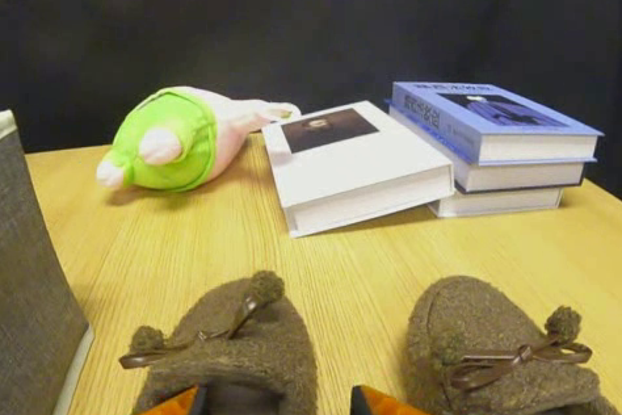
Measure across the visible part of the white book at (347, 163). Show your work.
True size ~ 15.9 cm
Edges: (274, 183), (427, 143)
Size in the image = sqrt((427 - 274)**2 + (183 - 143)**2) = 158 px
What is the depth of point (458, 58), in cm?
67.3
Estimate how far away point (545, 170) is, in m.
0.37
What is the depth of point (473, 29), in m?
0.65
